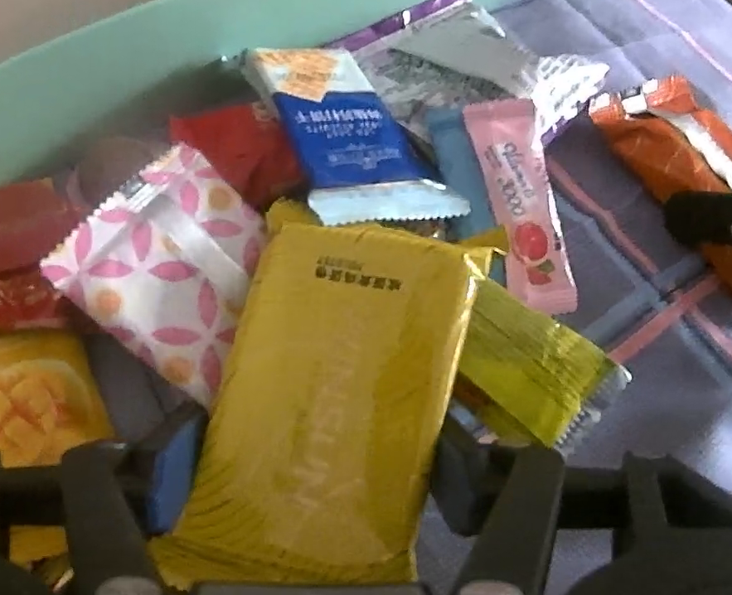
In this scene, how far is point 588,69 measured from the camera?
0.228 meters

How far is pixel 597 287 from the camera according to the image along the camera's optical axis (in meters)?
0.208

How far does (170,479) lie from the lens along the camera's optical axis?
0.107m

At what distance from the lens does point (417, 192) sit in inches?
7.49

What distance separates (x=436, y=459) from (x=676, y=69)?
0.262 metres

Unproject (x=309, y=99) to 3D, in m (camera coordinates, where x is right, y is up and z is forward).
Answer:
(-0.018, 0.066, 0.198)

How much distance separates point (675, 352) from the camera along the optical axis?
0.196m

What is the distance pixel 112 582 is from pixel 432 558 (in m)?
0.116

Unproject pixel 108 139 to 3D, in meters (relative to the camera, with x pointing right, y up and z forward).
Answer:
(-0.097, 0.059, 0.213)

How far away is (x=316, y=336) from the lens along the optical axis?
145 mm

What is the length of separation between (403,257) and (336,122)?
0.228ft

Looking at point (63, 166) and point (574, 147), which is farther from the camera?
point (574, 147)

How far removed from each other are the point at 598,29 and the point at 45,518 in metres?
0.321

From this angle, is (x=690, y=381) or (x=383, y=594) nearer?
(x=383, y=594)

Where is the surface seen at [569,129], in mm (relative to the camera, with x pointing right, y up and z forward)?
(89, 71, 250)

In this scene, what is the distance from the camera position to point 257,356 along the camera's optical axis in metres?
0.146

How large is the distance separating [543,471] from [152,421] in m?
0.120

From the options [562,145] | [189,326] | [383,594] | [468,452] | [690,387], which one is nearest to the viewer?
[383,594]

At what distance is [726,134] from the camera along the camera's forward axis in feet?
0.730

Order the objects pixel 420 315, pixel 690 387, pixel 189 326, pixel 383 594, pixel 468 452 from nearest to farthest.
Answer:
pixel 383 594, pixel 468 452, pixel 420 315, pixel 189 326, pixel 690 387

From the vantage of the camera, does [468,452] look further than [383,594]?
Yes

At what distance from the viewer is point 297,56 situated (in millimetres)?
214

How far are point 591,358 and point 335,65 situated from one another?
136 mm
